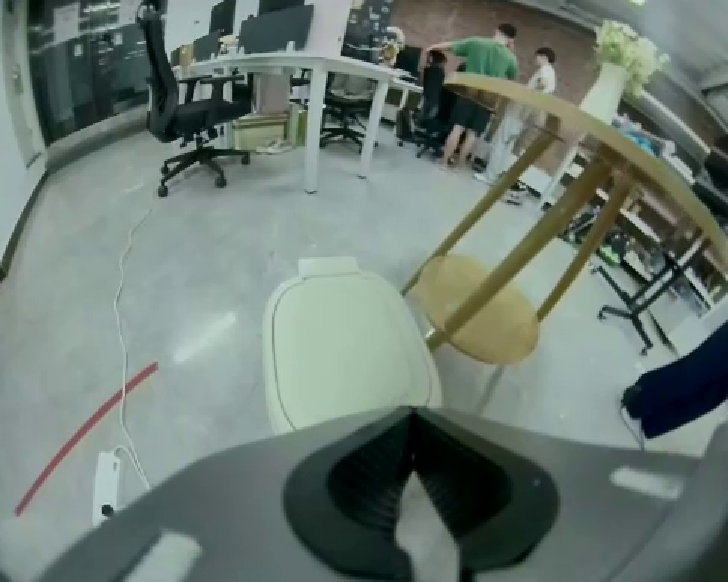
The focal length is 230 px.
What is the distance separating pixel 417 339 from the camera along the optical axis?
1.061ft

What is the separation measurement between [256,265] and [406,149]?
2423 millimetres

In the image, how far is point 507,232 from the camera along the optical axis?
1.536m

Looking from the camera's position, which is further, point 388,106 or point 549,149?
point 388,106

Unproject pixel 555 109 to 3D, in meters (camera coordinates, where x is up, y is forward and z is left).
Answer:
(0.150, 0.112, -0.144)

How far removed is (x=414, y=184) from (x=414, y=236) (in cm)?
78.3

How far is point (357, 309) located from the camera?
33.6cm

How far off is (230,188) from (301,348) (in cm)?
138.5

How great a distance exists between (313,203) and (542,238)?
3.956ft

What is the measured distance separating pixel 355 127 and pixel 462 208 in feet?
7.125

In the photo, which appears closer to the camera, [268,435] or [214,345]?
[268,435]

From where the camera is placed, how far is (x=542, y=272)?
1261mm

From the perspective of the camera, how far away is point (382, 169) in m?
1.827

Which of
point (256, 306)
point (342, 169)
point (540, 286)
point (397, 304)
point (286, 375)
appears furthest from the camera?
point (342, 169)

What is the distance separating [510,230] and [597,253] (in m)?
1.484

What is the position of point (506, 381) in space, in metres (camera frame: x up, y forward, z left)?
(-0.336, 0.694, -0.510)

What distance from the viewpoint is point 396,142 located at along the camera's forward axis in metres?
2.614

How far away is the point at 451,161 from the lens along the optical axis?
2.415 metres

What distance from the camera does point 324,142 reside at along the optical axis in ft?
6.444

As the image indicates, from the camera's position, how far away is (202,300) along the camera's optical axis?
29.60 inches

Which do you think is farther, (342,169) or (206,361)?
(342,169)

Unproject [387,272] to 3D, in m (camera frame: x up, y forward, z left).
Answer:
(0.079, 0.981, -0.099)

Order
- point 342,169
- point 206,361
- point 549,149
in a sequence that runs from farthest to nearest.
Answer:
1. point 549,149
2. point 342,169
3. point 206,361
